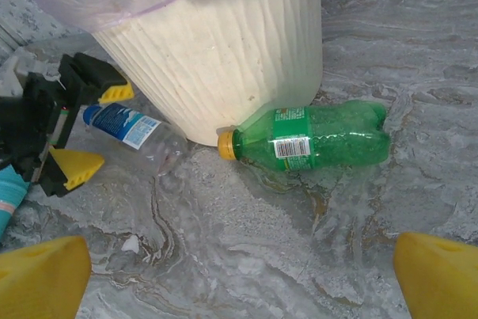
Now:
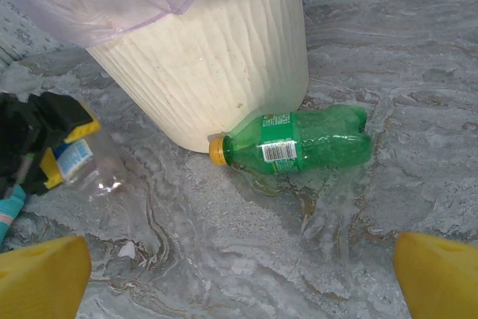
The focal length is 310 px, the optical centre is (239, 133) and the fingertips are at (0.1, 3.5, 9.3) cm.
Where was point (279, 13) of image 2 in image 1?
[297, 1]
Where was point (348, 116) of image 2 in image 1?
[366, 113]
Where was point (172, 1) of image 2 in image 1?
out of view
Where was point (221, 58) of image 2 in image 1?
[235, 47]
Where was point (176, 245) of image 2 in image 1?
[182, 241]
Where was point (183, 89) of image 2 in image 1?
[192, 79]
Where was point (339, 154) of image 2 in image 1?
[355, 152]
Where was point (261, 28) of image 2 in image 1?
[278, 16]
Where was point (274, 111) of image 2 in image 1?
[286, 105]
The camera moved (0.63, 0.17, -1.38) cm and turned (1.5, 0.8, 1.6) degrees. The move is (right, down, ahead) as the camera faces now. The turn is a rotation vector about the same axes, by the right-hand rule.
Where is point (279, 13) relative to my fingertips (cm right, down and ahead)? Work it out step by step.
In image 1: (297, 1)
Lens distortion: small
With the camera's turn undone = (297, 1) rotated by (-1.5, -0.8, -1.6) degrees = (288, 9)
Disparity in x = 288 - 279 = 9 px, too small to triangulate
Depth by eye ~ 26.5 cm
Right of the camera = (x - centre x) * depth / focal length = (279 - 239) * 26.5 / 310 = 3.4 cm
Down from the camera = (y - centre y) * depth / focal length = (13 - 133) * 26.5 / 310 = -10.3 cm
From the fingertips = (right, down, depth) - fingertips = (3.4, -10.3, 26.5) - (0.1, 3.5, 9.3) = (3.3, -13.8, 17.2) cm
Would closing now pinch that exact spot? no
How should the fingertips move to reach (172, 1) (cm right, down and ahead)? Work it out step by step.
In image 1: out of view, so can't triangulate
Depth by eye ~ 20.4 cm
Right of the camera = (x - centre x) * depth / focal length = (172 - 239) * 20.4 / 310 = -4.4 cm
Down from the camera = (y - centre y) * depth / focal length = (1 - 133) * 20.4 / 310 = -8.7 cm
From the fingertips = (right, down, depth) - fingertips = (-4.4, -8.7, 20.4) - (0.1, 3.5, 9.3) = (-4.5, -12.2, 11.1) cm
Would closing now pinch that exact spot? no
